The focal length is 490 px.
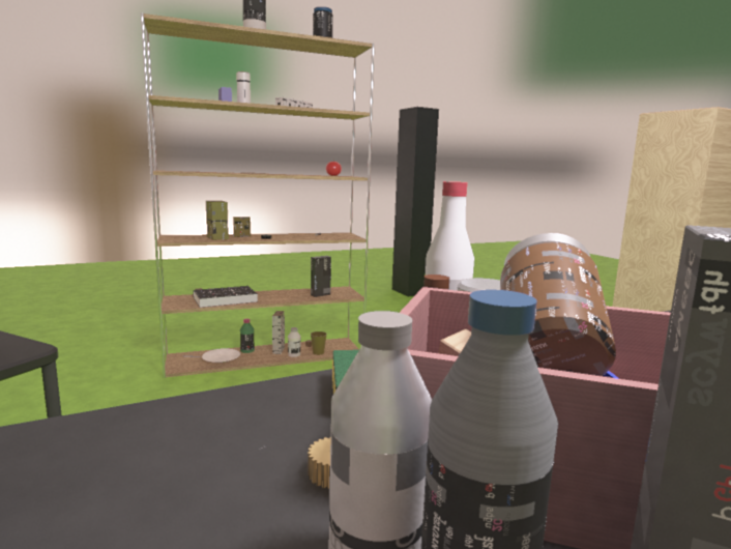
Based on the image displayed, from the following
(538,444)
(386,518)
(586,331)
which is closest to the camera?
(538,444)

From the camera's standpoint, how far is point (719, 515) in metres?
0.214

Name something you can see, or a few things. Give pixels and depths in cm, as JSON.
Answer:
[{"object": "jar", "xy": [562, 304], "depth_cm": 34.4}, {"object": "bottle", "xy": [489, 455], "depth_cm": 21.0}]

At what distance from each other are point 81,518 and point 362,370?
24.1 centimetres

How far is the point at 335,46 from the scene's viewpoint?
6.741ft

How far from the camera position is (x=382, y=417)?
0.846 ft

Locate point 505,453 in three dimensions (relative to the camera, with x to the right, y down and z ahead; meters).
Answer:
(0.060, 0.076, 0.209)

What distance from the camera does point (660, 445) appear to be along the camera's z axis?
0.776 ft

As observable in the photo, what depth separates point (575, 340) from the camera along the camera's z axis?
33.9cm

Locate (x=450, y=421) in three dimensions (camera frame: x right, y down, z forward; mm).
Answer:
(38, 66, 220)

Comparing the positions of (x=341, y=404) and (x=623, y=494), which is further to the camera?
(x=623, y=494)

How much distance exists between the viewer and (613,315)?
0.470 metres

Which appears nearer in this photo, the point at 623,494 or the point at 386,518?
the point at 386,518

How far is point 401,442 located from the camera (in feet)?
0.854

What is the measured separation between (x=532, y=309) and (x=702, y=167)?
1674mm

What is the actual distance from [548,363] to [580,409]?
54 millimetres

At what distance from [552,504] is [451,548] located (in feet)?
0.440

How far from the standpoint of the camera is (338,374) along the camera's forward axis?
0.509 m
